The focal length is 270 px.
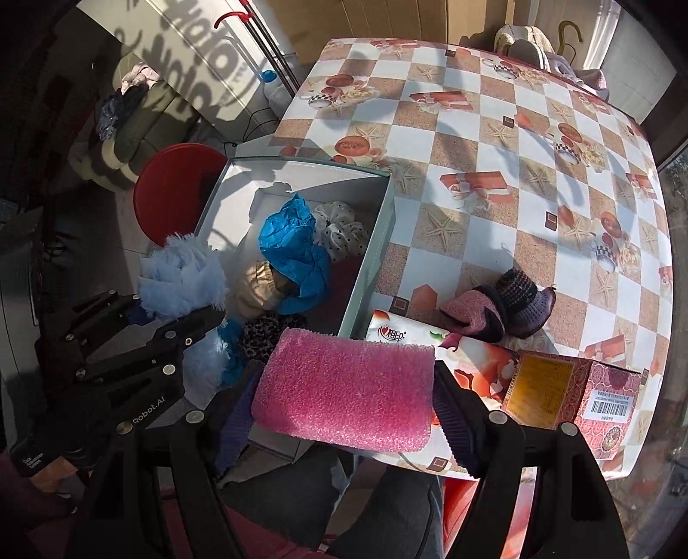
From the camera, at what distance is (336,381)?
9.8 centimetres

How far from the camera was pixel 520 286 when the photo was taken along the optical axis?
22.9 cm

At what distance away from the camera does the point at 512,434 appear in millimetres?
61

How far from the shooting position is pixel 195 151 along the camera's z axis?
21.77 inches

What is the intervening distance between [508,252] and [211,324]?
0.323 m

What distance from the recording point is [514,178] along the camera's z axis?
289 millimetres

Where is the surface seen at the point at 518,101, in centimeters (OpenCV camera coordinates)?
(29.8, -33.4, 29.4)

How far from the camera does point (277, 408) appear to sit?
0.091 m

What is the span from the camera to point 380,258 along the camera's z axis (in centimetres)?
29.2

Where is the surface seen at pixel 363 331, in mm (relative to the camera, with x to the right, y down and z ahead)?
(17, 39, 272)

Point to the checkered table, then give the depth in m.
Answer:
(495, 129), 0.301 m

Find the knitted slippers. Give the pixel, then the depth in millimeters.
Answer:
[499, 308], 240 millimeters

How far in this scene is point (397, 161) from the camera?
0.330 metres

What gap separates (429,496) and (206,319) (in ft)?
1.428

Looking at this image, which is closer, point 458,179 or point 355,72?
point 458,179

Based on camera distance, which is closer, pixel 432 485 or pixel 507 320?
pixel 507 320

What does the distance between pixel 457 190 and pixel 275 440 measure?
363 millimetres

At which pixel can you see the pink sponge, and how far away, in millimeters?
[344,387], 96 millimeters

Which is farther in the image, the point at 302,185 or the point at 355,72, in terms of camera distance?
the point at 355,72

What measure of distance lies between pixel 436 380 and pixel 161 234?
2.559 ft
